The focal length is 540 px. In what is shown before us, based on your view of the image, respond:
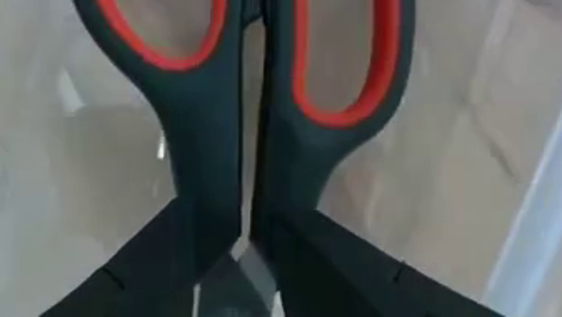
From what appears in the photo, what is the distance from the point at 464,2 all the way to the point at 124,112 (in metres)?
0.08

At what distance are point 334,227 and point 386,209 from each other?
48mm

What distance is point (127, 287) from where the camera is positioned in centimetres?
6.6

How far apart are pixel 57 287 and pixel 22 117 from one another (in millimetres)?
48

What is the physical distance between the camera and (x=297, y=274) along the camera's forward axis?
3.66 inches

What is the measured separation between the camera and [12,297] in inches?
5.63

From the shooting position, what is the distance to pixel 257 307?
0.11 m

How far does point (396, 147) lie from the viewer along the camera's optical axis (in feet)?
0.44

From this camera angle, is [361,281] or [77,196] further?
[77,196]

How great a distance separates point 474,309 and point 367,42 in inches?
3.04

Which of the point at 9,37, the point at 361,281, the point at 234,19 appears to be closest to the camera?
the point at 361,281

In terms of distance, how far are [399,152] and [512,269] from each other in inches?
1.53

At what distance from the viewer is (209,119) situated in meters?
0.10

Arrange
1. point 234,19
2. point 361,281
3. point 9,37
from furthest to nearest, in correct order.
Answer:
point 9,37, point 234,19, point 361,281

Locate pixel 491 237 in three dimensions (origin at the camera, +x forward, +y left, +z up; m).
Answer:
(0.138, -0.049, -0.019)

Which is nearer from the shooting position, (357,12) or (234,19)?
(234,19)

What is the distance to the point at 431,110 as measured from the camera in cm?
13.3

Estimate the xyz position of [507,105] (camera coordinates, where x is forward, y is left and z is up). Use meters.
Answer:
(0.132, -0.051, 0.012)

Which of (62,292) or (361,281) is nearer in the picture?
(361,281)

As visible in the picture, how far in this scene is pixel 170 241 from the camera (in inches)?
3.21

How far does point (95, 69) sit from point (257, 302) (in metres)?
0.07

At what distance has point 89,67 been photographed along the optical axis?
0.13 metres

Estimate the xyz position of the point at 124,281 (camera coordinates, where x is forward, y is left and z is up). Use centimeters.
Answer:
(6.8, 2.0, -1.6)
